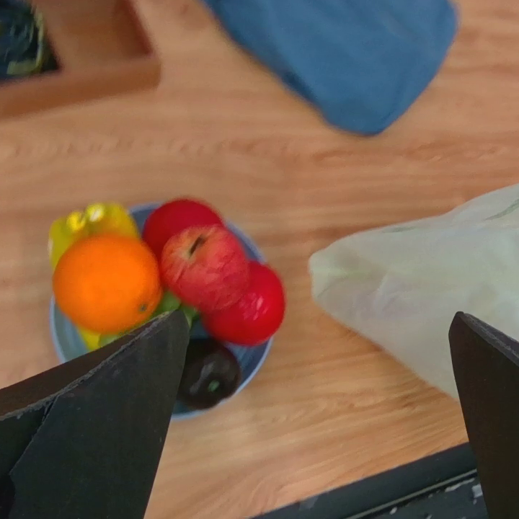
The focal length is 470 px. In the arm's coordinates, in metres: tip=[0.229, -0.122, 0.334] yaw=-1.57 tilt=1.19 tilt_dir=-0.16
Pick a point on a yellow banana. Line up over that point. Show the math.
Yellow banana: pixel (86, 224)
Where the gripper would land: (198, 369)
Offset right in the picture: about -0.094 m
Offset up in the picture: about 0.096 m
Picture right, in the arm's axes = (cos(yaw), sin(yaw)) = (cos(-1.57), sin(-1.57)) = (0.001, -1.000)
Picture up, in the arm's axes = (-sin(yaw), cos(yaw)) = (1.000, 0.001)
Move = offset right * picture right + offset up * picture up = -0.094 * (0.001, -1.000) + 0.096 * (1.000, 0.001) = (0.096, 0.094) m
New position = tip + move = (0.229, -0.122) + (0.096, 0.094) = (0.325, -0.028) m
Length of the move = sqrt(0.096^2 + 0.094^2) = 0.134 m
Lined up before moving (within 0.02 m)? 0.134 >= 0.02, so no
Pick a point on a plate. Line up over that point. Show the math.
Plate: pixel (65, 338)
Where the gripper would land: (198, 369)
Offset right in the picture: about -0.107 m
Offset up in the picture: about 0.024 m
Picture right, in the arm's axes = (cos(yaw), sin(yaw)) = (cos(-1.57), sin(-1.57)) = (0.001, -1.000)
Picture up, in the arm's axes = (-sin(yaw), cos(yaw)) = (1.000, 0.001)
Move = offset right * picture right + offset up * picture up = -0.107 * (0.001, -1.000) + 0.024 * (1.000, 0.001) = (0.024, 0.107) m
New position = tip + move = (0.229, -0.122) + (0.024, 0.107) = (0.253, -0.015) m
Length of the move = sqrt(0.024^2 + 0.107^2) = 0.110 m
Lined up before moving (within 0.02 m)? 0.110 >= 0.02, so no
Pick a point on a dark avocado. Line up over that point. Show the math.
Dark avocado: pixel (207, 373)
Where the gripper would land: (198, 369)
Offset right in the picture: about 0.008 m
Offset up in the picture: about -0.002 m
Picture right, in the arm's axes = (cos(yaw), sin(yaw)) = (cos(-1.57), sin(-1.57)) = (0.001, -1.000)
Picture up, in the arm's axes = (-sin(yaw), cos(yaw)) = (1.000, 0.001)
Move = offset right * picture right + offset up * picture up = 0.008 * (0.001, -1.000) + (-0.002) * (1.000, 0.001) = (-0.002, -0.008) m
New position = tip + move = (0.229, -0.122) + (-0.002, -0.008) = (0.227, -0.130) m
Length of the move = sqrt((-0.002)^2 + (-0.008)^2) = 0.008 m
Lined up before moving (within 0.02 m)? 0.008 < 0.02, so yes
